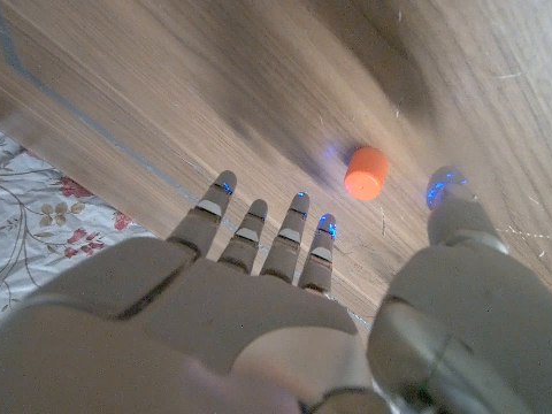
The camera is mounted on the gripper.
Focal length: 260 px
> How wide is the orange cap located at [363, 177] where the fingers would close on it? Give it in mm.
Something like 24mm.
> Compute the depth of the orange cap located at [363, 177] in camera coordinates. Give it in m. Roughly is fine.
0.17m or so.
